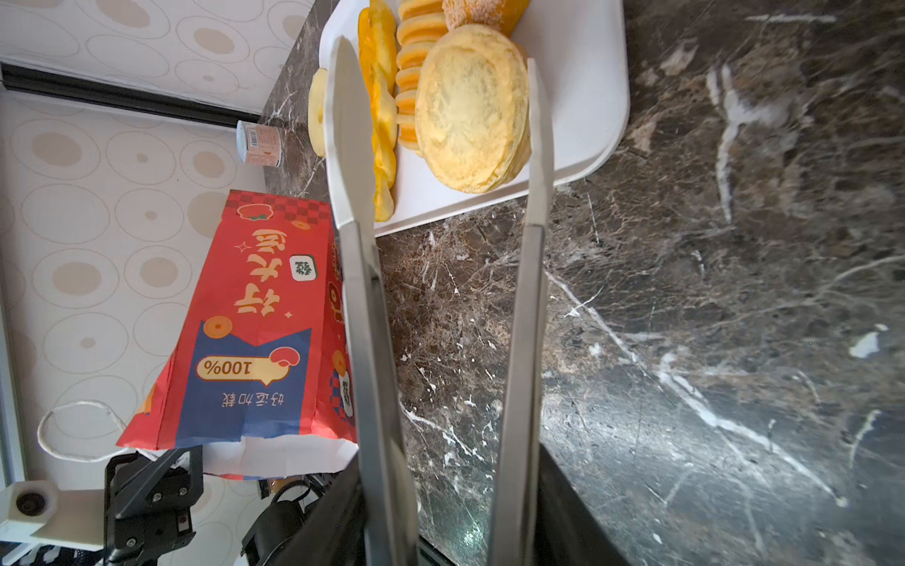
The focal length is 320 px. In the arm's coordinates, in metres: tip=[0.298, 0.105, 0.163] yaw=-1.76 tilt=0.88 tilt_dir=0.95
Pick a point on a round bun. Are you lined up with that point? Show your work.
Round bun: at (470, 107)
Spot straight below the gripper: (630, 343)
Error right in the picture: about -0.085 m
Error up in the picture: about 0.137 m
Picture right, in the arm's axes = (cos(yaw), sin(yaw)) = (cos(-1.76), sin(-1.76)) = (-0.188, -0.982)
Picture up, in the arm's axes = (-sin(yaw), cos(yaw)) = (0.982, -0.188)
Move = error right * picture right + error up * picture up = -0.085 * (-0.188, -0.982) + 0.137 * (0.982, -0.188) = (0.151, 0.058) m
Goal = tip + move = (0.298, 0.105) + (0.151, 0.058) = (0.449, 0.163) m
Length of the move = sqrt(0.151^2 + 0.058^2) = 0.162 m
Lined up (within 0.02 m)? 0.162 >= 0.02, so no
